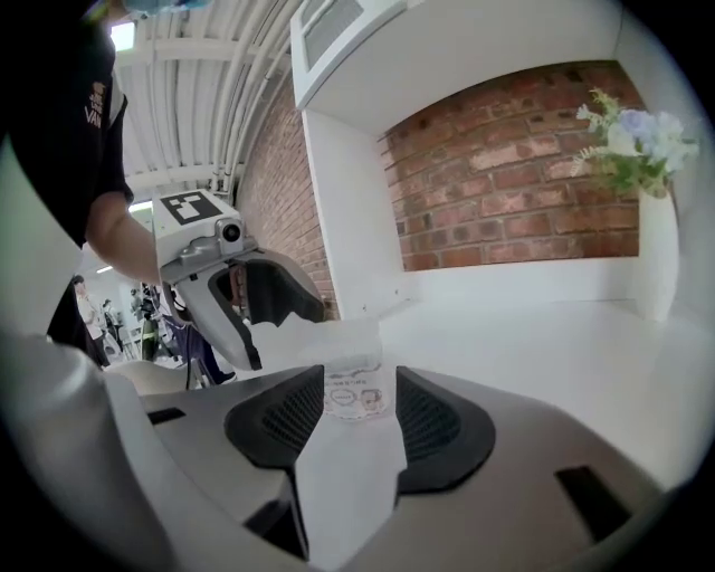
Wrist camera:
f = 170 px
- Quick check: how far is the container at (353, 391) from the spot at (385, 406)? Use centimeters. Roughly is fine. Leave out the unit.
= 4
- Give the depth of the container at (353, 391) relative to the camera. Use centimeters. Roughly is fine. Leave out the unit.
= 13
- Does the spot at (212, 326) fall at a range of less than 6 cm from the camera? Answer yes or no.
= No.
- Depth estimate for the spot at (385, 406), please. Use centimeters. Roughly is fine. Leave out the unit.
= 14
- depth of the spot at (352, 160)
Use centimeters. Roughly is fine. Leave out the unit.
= 36
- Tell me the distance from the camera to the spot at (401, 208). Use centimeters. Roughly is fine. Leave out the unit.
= 51
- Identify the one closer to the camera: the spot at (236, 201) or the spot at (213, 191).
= spot at (213, 191)
